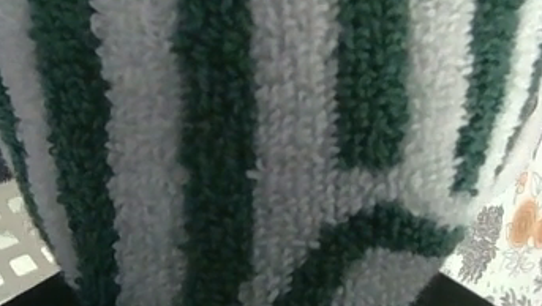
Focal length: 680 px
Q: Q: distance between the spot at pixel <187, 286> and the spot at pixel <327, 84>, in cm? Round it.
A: 3 cm.
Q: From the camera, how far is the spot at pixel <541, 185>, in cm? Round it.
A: 56 cm.
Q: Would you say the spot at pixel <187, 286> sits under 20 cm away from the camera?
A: Yep.
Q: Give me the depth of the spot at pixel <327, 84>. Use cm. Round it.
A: 7 cm.
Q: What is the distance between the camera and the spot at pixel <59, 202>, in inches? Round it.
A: 3 in.
